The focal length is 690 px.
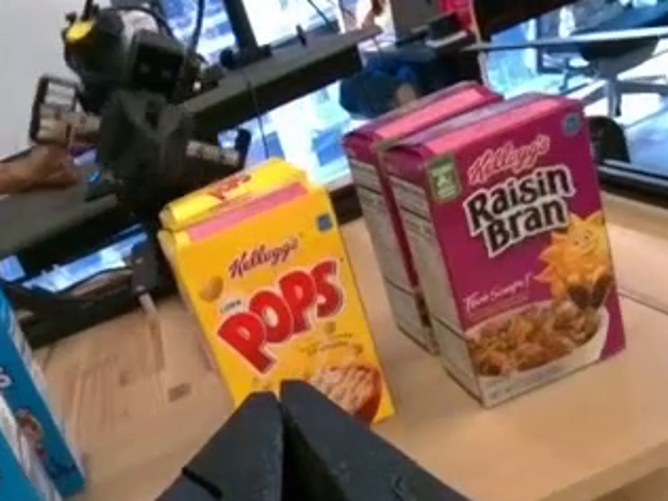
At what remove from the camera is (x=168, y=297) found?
0.744m

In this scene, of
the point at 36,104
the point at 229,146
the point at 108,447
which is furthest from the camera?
the point at 229,146

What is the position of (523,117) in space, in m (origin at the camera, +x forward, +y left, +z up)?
(0.295, -0.074, 0.053)

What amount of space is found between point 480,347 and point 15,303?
560mm

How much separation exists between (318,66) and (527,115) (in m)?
0.950

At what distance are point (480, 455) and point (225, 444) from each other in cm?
24.2

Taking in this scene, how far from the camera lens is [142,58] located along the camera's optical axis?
575 millimetres

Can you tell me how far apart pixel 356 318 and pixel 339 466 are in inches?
9.76

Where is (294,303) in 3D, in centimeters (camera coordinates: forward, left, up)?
(30.9, 1.8, -2.4)

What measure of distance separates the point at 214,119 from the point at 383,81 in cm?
202.0

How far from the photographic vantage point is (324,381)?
1.062ft

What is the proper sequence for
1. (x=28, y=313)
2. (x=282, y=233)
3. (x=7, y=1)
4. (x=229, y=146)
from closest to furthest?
(x=282, y=233)
(x=229, y=146)
(x=28, y=313)
(x=7, y=1)

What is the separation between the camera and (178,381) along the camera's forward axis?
0.544 meters

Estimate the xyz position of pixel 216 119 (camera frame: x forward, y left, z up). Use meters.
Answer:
(1.115, 0.193, 0.213)

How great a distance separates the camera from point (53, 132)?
0.546m

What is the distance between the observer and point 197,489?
0.219ft

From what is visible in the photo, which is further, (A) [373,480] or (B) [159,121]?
(B) [159,121]

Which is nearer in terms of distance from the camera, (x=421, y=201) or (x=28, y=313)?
(x=421, y=201)

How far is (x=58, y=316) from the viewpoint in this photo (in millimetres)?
719

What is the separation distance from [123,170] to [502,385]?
34.8 centimetres

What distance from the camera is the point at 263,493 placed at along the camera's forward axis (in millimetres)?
67

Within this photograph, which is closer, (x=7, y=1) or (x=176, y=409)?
(x=176, y=409)

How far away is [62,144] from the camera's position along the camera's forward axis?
552mm
